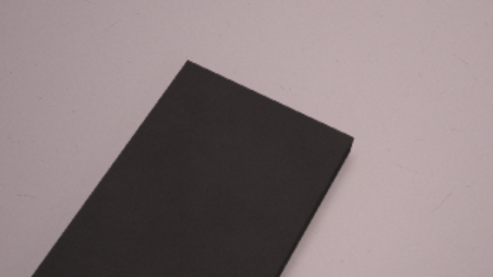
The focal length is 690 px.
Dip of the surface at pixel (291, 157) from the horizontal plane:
0 degrees
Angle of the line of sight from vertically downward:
30 degrees
